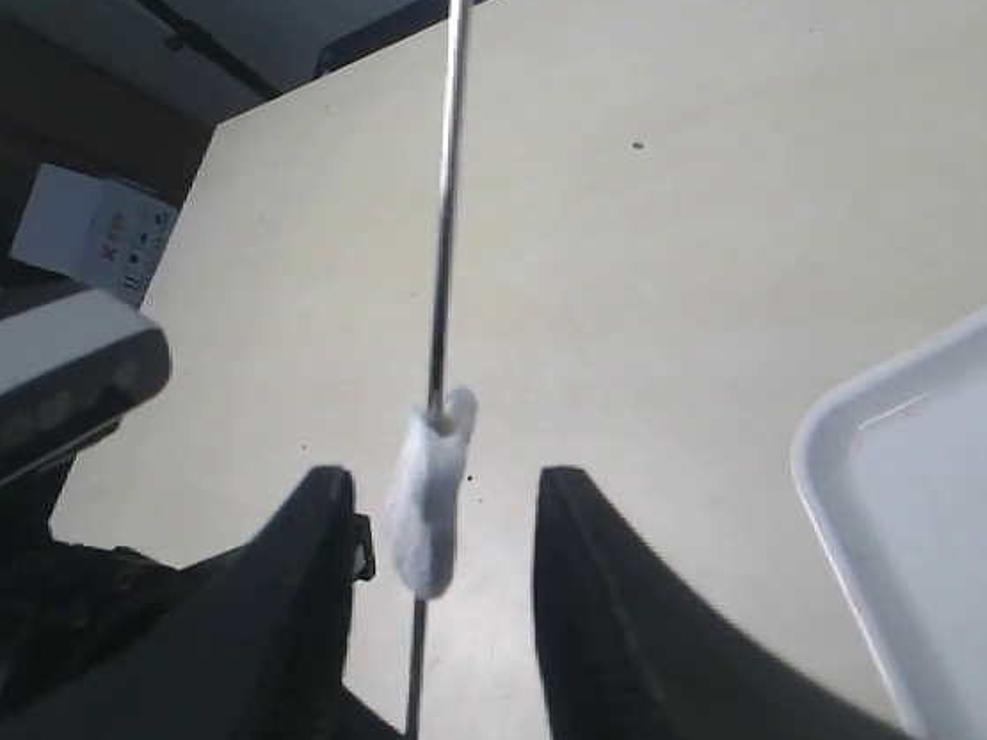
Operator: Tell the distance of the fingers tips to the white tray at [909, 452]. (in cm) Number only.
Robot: 26.1
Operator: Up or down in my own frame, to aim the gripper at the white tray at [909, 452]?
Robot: down
